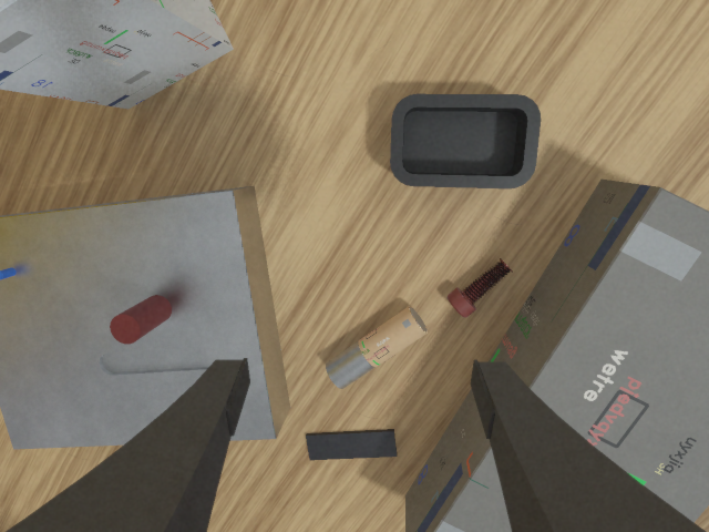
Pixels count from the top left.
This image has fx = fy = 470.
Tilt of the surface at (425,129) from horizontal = 0 deg
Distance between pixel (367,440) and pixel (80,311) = 21.1 cm
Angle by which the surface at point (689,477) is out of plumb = 90 deg
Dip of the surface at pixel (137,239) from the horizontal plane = 0 deg
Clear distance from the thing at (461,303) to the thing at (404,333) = 2.3 cm
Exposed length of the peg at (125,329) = 3.6 cm
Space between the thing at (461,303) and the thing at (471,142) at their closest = 4.4 cm
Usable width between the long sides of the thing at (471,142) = 3.6 cm
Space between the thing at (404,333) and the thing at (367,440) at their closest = 4.1 cm
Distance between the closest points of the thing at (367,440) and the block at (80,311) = 2.3 cm
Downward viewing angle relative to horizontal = 75 deg
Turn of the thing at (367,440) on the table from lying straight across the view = 7 deg
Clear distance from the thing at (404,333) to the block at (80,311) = 3.3 cm
